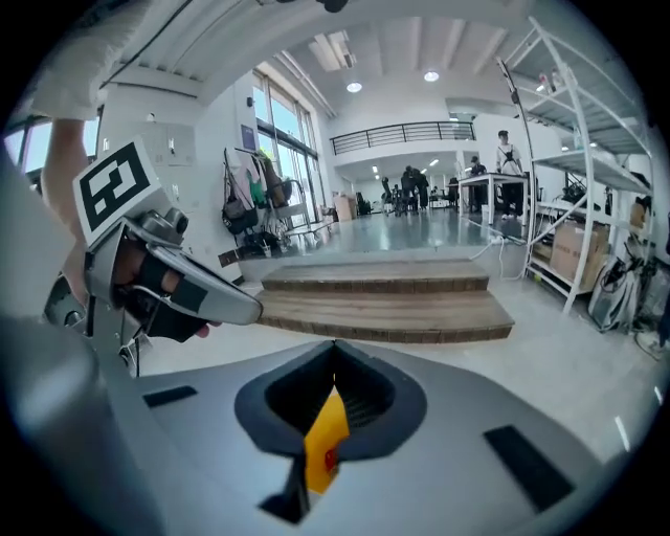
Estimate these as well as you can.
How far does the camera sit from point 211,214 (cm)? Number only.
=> 162.4
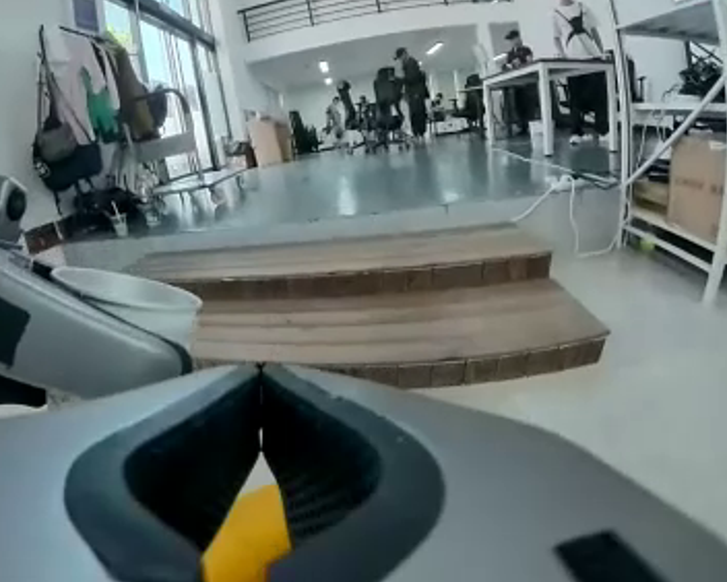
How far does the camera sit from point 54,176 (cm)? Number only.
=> 116.9
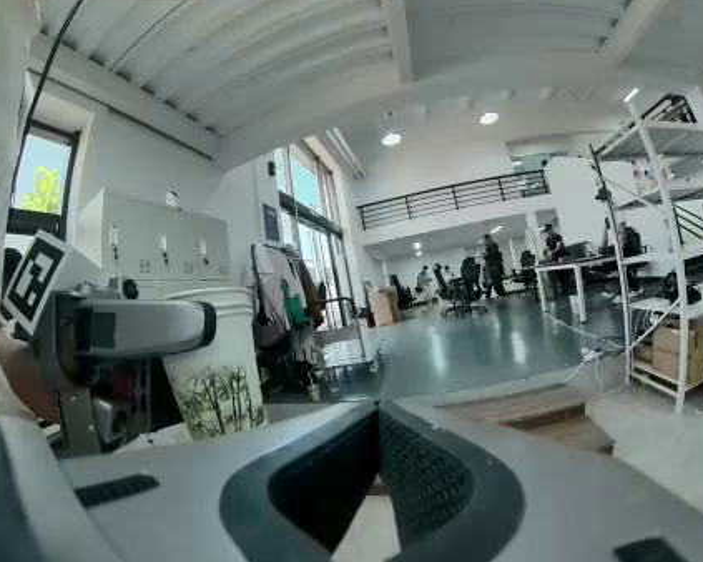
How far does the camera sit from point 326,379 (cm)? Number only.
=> 249.8
